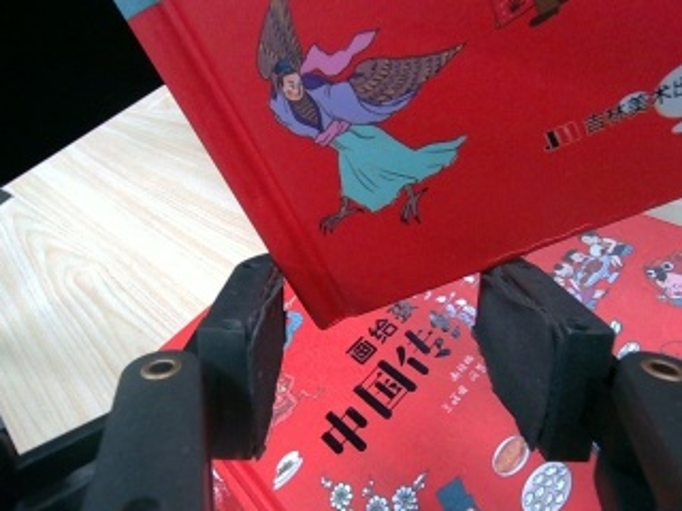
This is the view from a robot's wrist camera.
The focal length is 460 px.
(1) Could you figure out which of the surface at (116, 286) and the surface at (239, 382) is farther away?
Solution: the surface at (116, 286)
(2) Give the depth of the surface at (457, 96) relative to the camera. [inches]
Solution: 3.3 inches
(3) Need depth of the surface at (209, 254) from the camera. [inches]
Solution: 10.8 inches
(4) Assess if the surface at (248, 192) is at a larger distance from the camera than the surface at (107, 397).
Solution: no
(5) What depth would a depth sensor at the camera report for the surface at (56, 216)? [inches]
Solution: 14.1 inches
